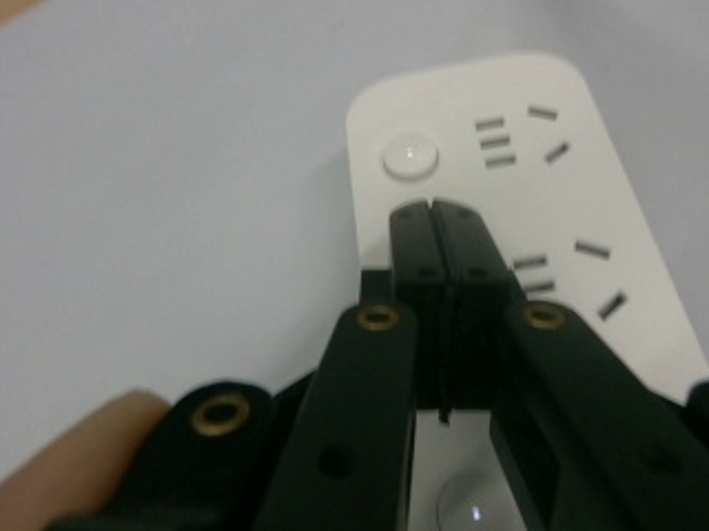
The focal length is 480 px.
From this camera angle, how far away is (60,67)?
23.7 centimetres

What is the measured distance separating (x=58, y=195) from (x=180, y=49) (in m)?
0.084

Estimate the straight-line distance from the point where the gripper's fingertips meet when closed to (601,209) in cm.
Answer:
4.3

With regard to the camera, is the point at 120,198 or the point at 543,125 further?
the point at 120,198

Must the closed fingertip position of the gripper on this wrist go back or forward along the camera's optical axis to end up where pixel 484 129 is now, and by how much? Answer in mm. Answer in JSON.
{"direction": "forward", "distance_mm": 21}

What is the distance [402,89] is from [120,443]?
4.75 inches

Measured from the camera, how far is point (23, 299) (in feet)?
0.580

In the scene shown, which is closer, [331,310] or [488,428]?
[488,428]

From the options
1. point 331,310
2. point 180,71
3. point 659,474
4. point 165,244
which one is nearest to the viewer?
point 659,474

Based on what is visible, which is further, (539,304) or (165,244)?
(165,244)

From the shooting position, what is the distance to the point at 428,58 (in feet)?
0.621

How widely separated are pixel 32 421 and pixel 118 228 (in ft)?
0.224

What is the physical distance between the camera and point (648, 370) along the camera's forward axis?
0.095 m

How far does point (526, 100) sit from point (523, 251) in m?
0.048

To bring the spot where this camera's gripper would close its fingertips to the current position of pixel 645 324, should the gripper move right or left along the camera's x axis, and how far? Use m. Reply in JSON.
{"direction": "right", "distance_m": 0.043}

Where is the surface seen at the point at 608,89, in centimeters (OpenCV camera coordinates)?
(9.1, -6.3, 16.5)

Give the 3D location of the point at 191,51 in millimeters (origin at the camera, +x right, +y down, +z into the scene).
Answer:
(-72, -96, 222)

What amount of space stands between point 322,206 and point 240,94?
0.071 m

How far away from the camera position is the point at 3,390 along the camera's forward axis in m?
0.162

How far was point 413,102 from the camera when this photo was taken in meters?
0.141

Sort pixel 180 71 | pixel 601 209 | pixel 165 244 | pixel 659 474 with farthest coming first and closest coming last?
pixel 180 71
pixel 165 244
pixel 601 209
pixel 659 474

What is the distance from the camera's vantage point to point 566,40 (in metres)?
0.179

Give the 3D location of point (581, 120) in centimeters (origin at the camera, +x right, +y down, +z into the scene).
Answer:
(6.2, -3.9, 12.5)

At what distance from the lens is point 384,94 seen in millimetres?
145

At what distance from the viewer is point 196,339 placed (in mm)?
154

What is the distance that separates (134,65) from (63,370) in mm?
141

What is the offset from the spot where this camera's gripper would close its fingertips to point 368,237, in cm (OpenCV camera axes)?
(-1.6, -0.9, 0.5)
